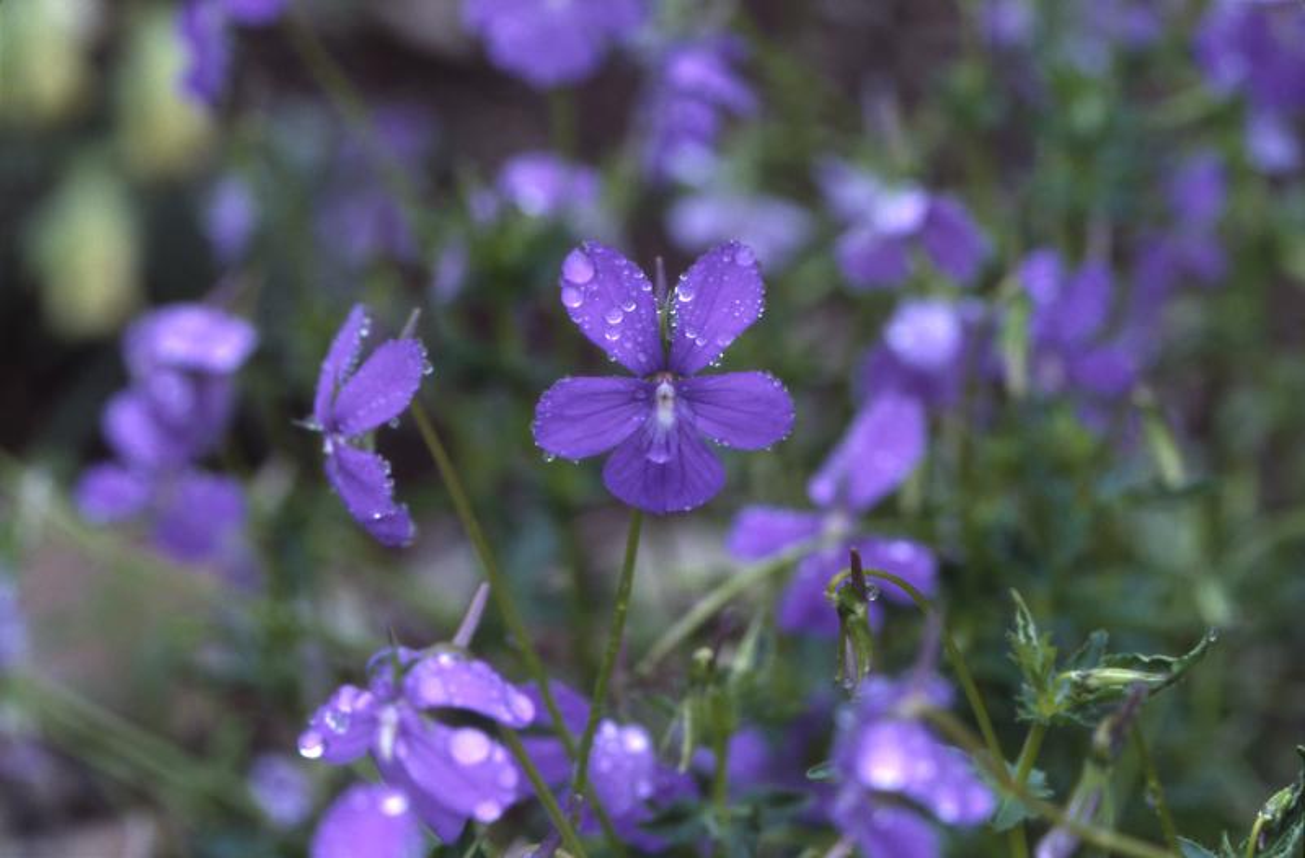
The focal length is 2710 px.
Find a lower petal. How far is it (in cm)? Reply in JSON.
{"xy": [666, 475], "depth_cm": 28.3}
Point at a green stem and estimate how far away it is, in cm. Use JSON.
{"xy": [610, 650], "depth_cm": 28.8}
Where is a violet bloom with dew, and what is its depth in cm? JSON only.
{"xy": [663, 379], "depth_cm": 28.3}
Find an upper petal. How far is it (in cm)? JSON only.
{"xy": [715, 305], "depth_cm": 27.6}
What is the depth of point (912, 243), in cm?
40.3
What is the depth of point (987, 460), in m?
0.409
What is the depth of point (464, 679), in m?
0.283
